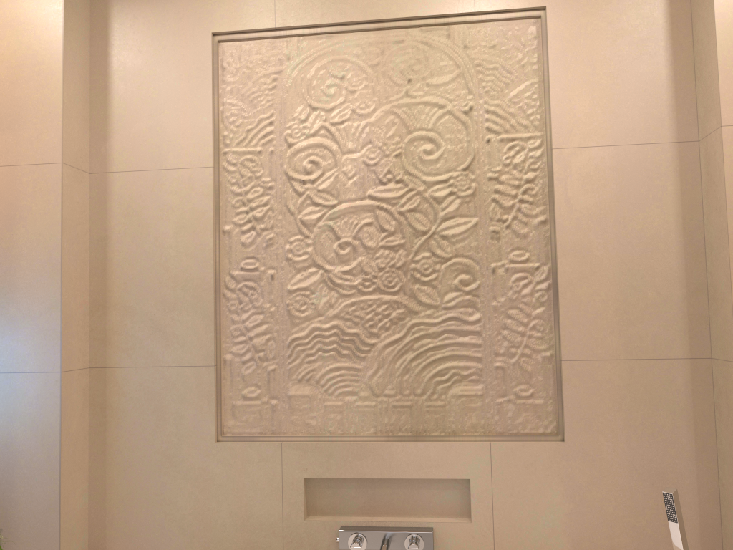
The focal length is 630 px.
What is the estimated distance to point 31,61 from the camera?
1.99m

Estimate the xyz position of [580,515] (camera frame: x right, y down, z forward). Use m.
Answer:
(0.63, 0.70, 1.86)

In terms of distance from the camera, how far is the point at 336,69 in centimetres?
205

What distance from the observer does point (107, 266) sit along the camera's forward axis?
2077 mm

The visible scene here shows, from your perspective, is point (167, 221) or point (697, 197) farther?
point (167, 221)

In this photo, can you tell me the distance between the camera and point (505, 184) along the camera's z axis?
1.97 metres

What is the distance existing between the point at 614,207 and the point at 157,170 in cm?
144

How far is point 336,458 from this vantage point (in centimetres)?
195

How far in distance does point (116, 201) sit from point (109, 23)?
0.60 m

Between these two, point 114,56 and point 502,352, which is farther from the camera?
point 114,56

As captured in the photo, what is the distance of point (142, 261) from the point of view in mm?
2063

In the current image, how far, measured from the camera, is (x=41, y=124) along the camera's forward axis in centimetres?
197

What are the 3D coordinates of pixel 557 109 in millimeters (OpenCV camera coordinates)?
(584, -505, 1936)

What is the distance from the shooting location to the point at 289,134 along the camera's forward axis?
6.76ft

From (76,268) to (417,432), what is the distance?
1.19 m

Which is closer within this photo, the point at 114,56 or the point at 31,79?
the point at 31,79

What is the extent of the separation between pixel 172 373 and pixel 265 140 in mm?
807

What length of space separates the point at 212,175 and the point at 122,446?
92 centimetres

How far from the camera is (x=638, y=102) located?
1.91 meters

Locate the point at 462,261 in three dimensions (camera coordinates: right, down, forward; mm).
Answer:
(296, -43, 1966)

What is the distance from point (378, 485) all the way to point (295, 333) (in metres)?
0.54
